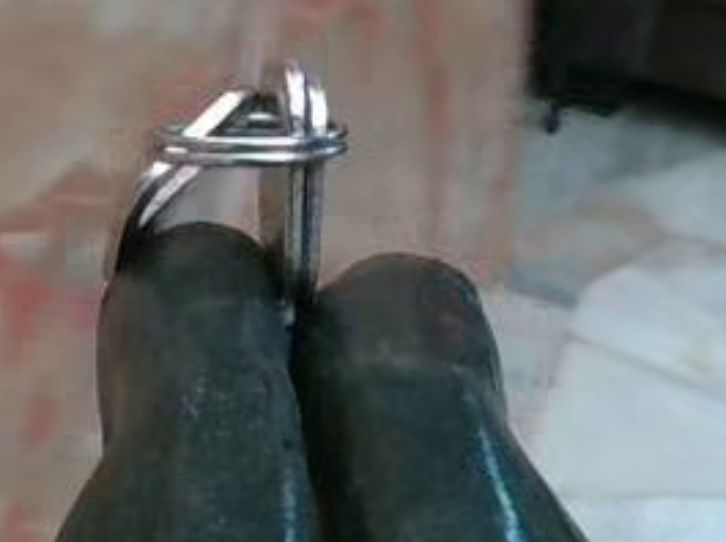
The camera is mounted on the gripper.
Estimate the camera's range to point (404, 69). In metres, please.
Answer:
0.665 metres
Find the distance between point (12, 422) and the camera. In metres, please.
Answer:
0.436 metres
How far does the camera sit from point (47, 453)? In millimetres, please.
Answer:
465 millimetres
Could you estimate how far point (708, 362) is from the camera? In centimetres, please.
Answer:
122.4 centimetres
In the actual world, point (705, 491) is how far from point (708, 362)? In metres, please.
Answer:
0.178 metres
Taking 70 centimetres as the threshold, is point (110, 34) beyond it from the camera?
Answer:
Nope
